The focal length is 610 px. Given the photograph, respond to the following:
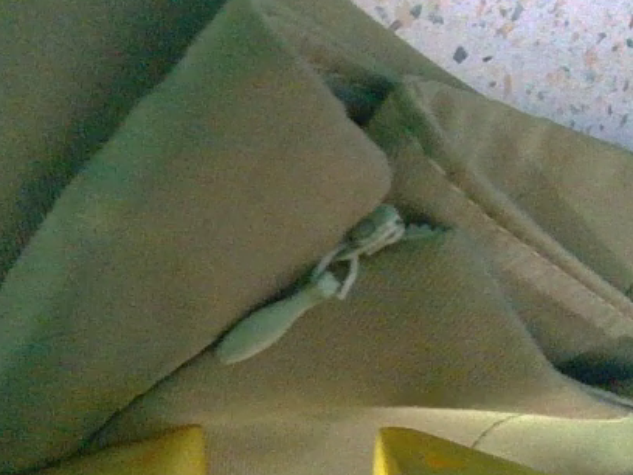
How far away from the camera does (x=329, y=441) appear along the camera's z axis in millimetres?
115

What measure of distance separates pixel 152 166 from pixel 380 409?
0.202 feet

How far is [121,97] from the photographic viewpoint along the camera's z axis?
0.07 metres

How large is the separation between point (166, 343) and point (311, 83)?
3.8 centimetres

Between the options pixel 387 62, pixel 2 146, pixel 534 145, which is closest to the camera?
pixel 2 146

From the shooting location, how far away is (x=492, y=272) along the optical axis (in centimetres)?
11.2

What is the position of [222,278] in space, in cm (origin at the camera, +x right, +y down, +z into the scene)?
(-1.2, 0.5, 7.8)

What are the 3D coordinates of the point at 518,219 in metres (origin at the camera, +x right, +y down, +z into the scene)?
(0.035, -0.003, 0.108)

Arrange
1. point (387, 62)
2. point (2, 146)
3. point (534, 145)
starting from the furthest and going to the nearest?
point (534, 145), point (387, 62), point (2, 146)

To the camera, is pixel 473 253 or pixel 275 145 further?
pixel 473 253

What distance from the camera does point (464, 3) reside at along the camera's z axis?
10.0 cm

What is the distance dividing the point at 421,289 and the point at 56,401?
0.180 ft

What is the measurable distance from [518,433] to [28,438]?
0.12 m

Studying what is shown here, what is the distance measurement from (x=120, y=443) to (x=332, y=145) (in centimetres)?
4.9

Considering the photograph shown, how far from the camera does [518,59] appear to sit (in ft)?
0.37

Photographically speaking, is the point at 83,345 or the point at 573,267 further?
the point at 573,267

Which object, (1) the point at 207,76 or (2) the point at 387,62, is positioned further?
(2) the point at 387,62

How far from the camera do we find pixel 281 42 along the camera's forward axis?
0.07 meters

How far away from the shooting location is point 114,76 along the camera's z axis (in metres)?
0.07

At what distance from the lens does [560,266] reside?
4.85 inches

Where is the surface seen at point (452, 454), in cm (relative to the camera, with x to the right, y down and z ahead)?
(1.8, 2.9, 8.1)

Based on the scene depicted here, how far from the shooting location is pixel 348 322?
9.3 cm

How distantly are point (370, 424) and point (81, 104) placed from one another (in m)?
0.08
